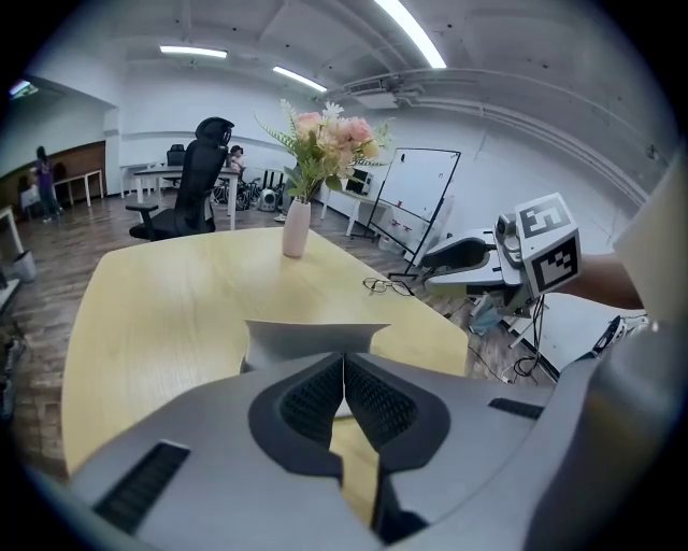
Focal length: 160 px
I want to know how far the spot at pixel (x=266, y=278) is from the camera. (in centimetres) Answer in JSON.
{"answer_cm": 29.6}
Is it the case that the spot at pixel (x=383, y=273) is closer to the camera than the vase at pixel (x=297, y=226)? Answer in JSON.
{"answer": false}
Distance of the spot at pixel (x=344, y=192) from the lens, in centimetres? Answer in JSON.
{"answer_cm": 308.0}
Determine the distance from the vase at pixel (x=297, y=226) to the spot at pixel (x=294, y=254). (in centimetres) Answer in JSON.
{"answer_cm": 6.9}
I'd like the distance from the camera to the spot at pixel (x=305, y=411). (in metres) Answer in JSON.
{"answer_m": 0.068}
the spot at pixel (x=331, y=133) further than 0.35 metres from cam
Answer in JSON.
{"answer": false}
